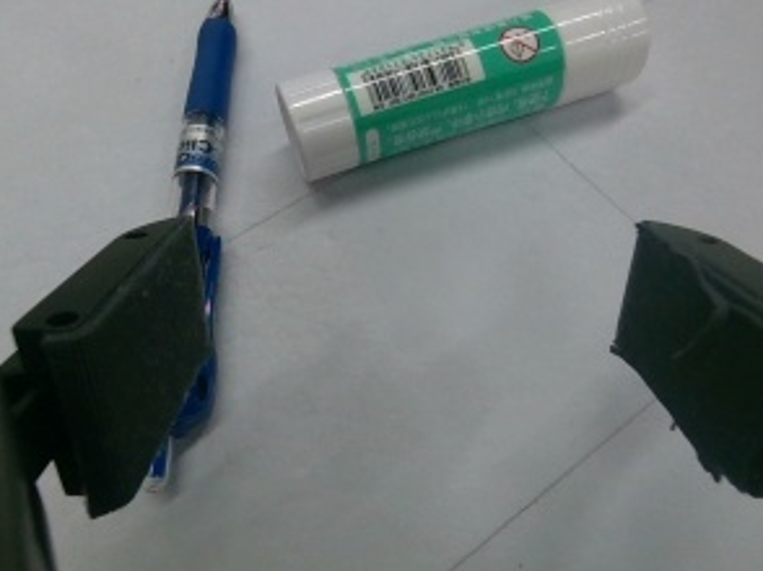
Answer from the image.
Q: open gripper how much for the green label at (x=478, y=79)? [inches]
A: 0.9 inches
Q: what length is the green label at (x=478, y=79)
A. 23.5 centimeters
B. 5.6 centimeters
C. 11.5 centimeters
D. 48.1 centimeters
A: B
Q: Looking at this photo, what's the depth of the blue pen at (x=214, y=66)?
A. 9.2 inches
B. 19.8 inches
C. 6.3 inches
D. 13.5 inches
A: C
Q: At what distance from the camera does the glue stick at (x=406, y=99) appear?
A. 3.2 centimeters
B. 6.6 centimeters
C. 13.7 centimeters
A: C
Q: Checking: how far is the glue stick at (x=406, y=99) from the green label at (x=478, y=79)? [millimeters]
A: 19 millimeters
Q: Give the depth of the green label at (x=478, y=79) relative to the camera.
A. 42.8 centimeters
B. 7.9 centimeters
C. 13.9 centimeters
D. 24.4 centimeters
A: C
